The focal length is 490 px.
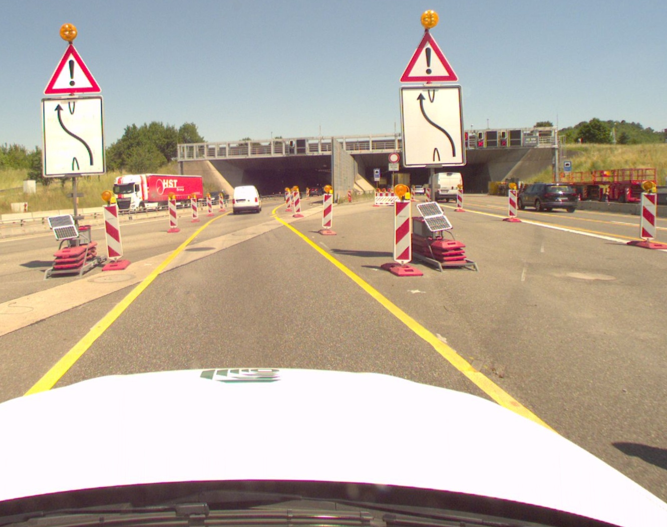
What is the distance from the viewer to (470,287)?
7812mm

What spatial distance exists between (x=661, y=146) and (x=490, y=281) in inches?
3058

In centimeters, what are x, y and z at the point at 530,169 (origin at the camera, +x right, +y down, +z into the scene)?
(3106, -1573, 8660)

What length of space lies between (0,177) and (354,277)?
7726 centimetres

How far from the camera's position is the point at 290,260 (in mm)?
10042

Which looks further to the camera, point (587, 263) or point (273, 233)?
point (273, 233)

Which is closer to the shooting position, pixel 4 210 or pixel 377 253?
pixel 377 253

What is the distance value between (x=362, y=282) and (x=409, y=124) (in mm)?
3806

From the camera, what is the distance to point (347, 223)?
19638 mm

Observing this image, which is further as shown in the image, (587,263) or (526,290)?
(587,263)

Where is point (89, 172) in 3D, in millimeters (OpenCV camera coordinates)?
(-4948, -1758, 8948)

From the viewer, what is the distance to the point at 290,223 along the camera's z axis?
1943 cm

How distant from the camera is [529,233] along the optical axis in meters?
16.1

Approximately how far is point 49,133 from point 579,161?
3086 inches

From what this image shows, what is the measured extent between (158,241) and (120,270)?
5.47 m

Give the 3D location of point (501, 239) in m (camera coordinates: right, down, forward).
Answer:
(4.28, -0.74, 14.34)

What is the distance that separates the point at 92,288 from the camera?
6.91m

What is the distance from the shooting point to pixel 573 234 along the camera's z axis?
623 inches

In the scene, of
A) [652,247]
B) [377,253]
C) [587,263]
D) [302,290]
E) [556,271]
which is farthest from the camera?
[652,247]

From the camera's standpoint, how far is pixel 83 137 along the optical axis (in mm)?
8818

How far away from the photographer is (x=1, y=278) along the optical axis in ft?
27.1

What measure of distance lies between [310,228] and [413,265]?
8.47 meters

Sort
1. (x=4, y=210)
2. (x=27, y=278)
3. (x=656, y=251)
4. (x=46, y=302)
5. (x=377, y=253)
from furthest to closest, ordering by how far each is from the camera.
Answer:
1. (x=4, y=210)
2. (x=656, y=251)
3. (x=377, y=253)
4. (x=27, y=278)
5. (x=46, y=302)
